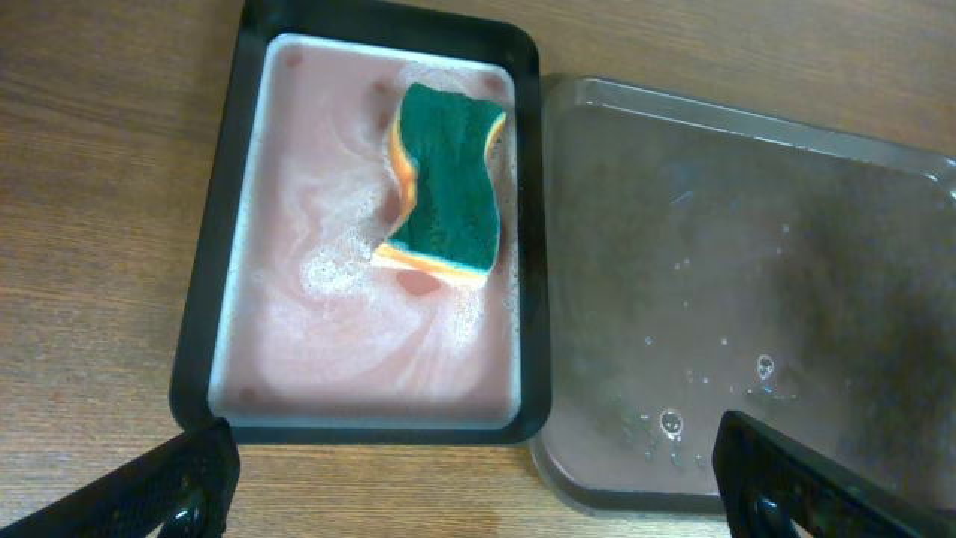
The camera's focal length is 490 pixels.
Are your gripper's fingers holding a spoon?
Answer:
No, they aren't
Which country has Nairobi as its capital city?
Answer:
Kenya
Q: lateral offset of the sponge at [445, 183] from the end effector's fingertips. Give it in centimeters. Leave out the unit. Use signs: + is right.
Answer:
-2
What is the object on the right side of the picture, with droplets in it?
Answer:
A grey tray or basin
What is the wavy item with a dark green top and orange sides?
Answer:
A sponge
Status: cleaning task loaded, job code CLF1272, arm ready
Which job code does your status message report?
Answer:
CLF1272
